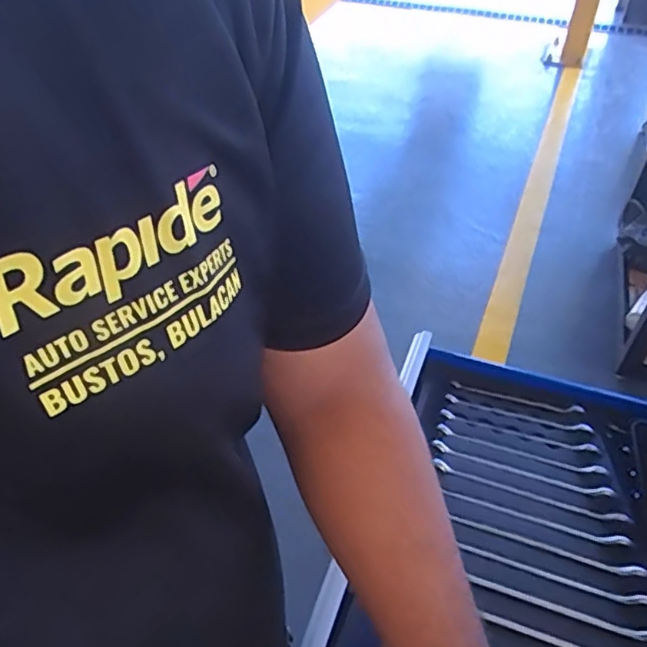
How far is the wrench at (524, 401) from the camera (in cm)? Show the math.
Edges: (454, 387), (585, 412)
True span across the view ≈ 15.3 cm
Span in pixels = √((585 − 454)² + (412 − 387)²) = 133 px
Focal length ≈ 600 px
Distance from the camera = focal length × true span / span in pixels = 600 × 15.3 / 133 = 69.0 cm
